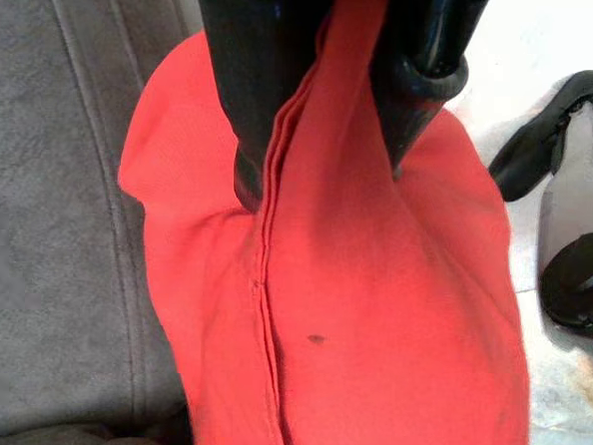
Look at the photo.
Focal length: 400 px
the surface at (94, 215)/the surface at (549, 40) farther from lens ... the surface at (549, 40)
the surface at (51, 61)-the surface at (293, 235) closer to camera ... the surface at (293, 235)
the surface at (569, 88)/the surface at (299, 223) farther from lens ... the surface at (569, 88)
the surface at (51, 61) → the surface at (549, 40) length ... 58.2cm
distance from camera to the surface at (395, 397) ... 6.8cm
